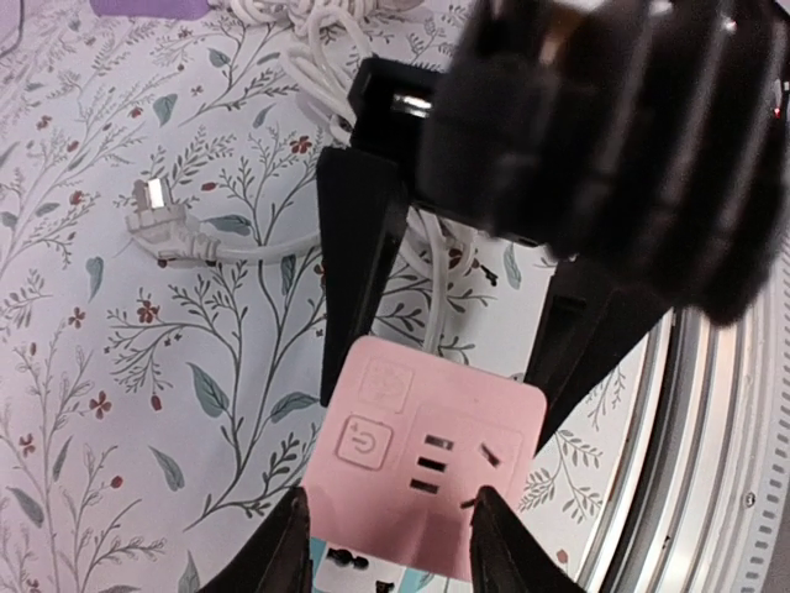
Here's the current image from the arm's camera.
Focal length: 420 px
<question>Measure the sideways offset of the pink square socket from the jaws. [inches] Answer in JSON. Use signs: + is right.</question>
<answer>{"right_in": 0.3}</answer>
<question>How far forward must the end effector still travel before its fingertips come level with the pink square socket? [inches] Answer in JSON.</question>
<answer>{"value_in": 0.8}</answer>
